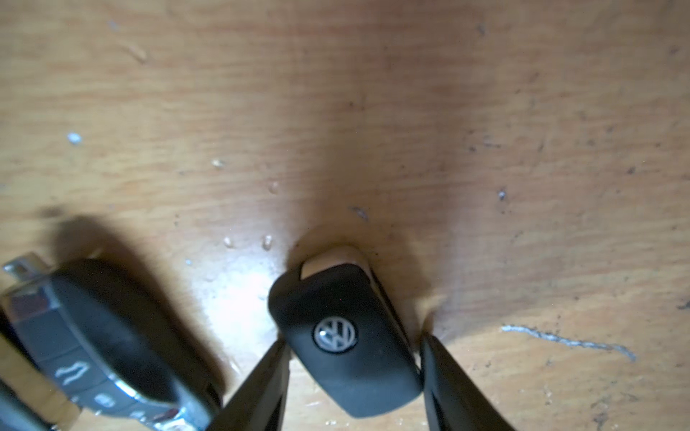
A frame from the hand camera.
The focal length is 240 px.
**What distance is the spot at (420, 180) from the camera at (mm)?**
71mm

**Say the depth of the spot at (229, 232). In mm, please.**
75mm

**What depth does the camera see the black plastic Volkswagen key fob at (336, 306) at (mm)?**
67mm

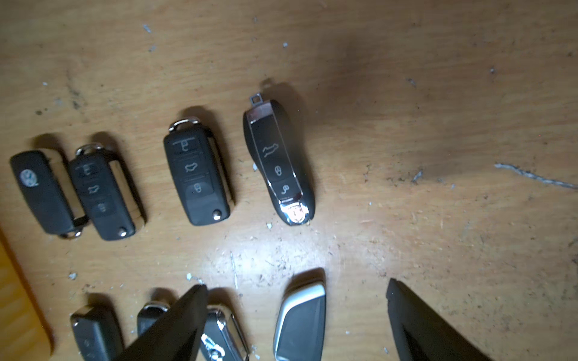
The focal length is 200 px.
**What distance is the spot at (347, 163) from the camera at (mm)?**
137mm

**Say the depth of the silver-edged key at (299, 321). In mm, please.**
153mm

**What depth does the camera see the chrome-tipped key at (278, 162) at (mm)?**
122mm

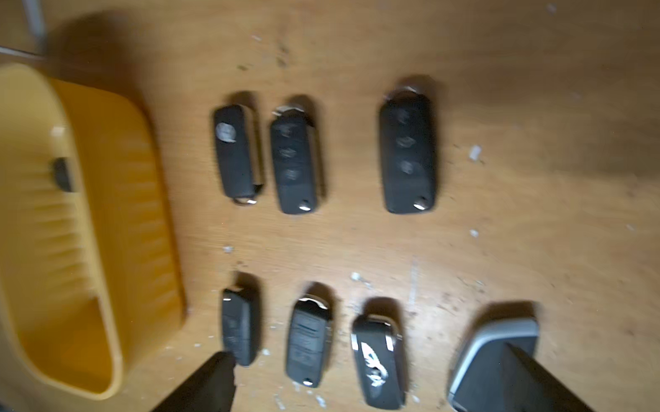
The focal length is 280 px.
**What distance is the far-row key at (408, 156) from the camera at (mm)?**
155mm

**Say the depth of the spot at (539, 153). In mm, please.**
140mm

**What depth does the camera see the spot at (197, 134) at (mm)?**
244mm

